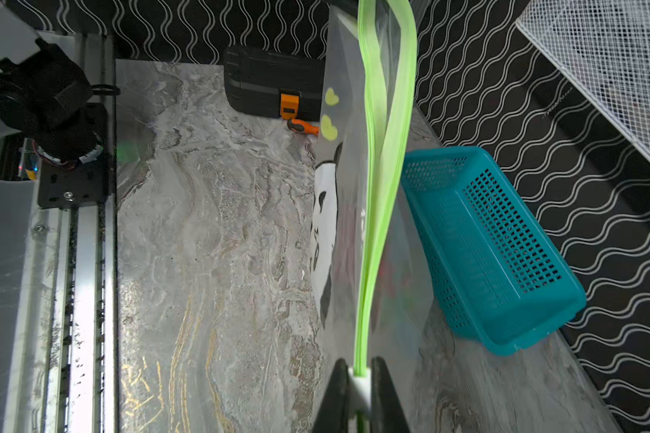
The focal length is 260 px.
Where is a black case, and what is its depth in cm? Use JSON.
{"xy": [264, 74], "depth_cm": 54.1}
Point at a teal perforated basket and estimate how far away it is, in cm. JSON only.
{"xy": [507, 287], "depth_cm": 55.6}
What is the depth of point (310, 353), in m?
0.383
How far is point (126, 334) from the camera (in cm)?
32.8
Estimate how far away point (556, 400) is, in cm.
47.3
